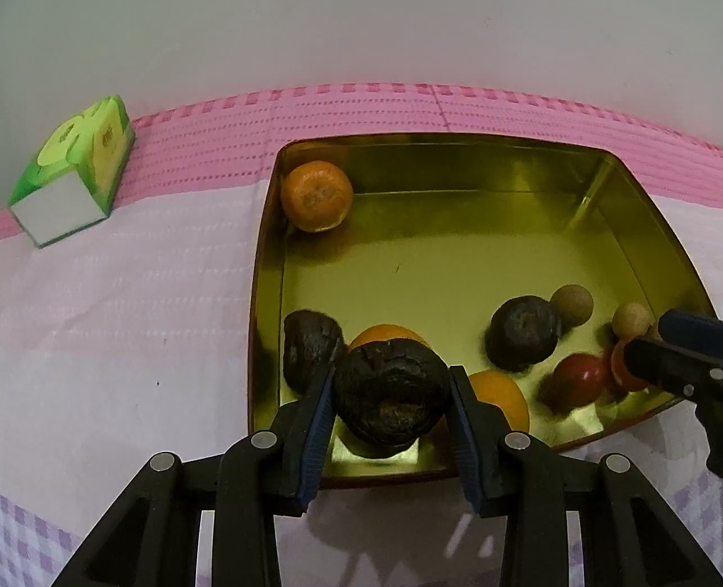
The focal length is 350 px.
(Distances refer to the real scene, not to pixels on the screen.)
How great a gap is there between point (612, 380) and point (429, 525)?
0.128 m

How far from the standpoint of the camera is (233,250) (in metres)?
0.208

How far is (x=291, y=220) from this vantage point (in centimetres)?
19.7

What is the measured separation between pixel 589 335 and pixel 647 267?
75 millimetres

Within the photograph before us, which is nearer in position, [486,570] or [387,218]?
[486,570]

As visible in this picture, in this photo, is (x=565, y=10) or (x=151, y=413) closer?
(x=151, y=413)

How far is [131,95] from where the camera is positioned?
0.963 feet

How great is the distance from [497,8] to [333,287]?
1.075 feet

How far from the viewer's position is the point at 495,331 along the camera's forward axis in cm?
16.0

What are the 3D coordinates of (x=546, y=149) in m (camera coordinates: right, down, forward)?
(0.123, -0.097, 0.196)

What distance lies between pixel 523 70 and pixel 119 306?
0.442 meters

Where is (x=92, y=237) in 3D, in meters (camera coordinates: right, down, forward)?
(-0.226, -0.044, 0.222)

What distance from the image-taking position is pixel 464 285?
19.1cm

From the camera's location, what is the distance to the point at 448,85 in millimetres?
322

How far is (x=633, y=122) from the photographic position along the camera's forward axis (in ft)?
1.025

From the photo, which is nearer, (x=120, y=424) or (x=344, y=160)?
(x=120, y=424)

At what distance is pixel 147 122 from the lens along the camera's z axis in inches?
12.19

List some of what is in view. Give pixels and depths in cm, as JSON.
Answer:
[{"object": "red fruit", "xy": [579, 379], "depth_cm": 13.5}, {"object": "pink cloth", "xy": [105, 309], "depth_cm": 18.6}, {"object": "gold tray", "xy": [602, 218], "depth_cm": 21.9}, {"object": "orange", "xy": [316, 196], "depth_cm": 18.7}, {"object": "held dark fruit", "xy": [390, 396], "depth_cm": 10.4}, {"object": "dark wrinkled fruit", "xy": [309, 347], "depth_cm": 14.3}]
